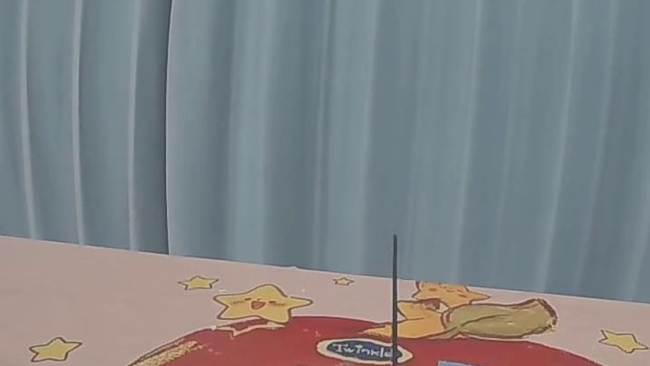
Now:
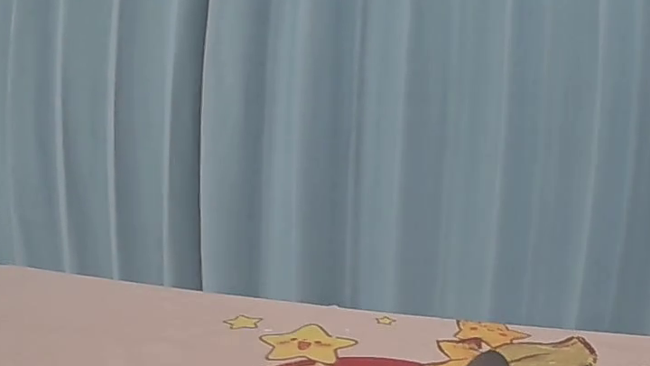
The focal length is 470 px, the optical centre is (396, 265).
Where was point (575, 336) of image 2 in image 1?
[536, 298]
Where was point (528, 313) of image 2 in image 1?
[496, 277]
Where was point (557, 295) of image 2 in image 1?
[525, 260]
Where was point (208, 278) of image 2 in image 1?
[173, 244]
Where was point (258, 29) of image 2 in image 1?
out of view
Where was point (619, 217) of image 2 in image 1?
[589, 184]
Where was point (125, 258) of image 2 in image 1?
[90, 225]
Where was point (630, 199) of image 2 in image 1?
[600, 166]
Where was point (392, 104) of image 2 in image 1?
[360, 67]
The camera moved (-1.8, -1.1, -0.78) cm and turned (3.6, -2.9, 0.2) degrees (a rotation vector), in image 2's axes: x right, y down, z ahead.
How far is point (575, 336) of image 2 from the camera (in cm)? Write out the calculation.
Same point in image 1: (536, 298)
Lens distortion: too large to triangulate
Depth ≈ 45.2 cm
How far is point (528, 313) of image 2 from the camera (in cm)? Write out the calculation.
Same point in image 1: (496, 277)
Lens distortion: small
With the camera's turn undone = (496, 277) rotated by (-3.6, 2.9, -0.2) degrees = (522, 307)
Disparity in x = 522 - 528 = -6 px, too small to triangulate
Depth ≈ 97.3 cm
